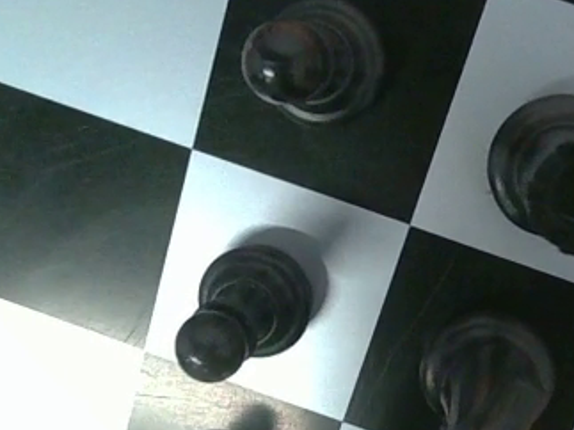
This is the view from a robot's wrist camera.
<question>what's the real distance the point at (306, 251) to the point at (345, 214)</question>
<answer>Approximately 0.8 cm.</answer>
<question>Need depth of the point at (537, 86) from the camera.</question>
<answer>Somewhere near 8.6 cm.</answer>
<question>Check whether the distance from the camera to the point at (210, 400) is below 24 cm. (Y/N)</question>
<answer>Y</answer>
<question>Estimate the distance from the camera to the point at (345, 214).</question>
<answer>9.5 cm.</answer>
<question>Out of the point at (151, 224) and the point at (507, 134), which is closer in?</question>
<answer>The point at (507, 134) is closest.</answer>
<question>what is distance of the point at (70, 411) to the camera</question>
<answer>It's 11.3 cm away.</answer>
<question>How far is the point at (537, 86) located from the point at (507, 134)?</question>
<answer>Close to 0.9 cm.</answer>
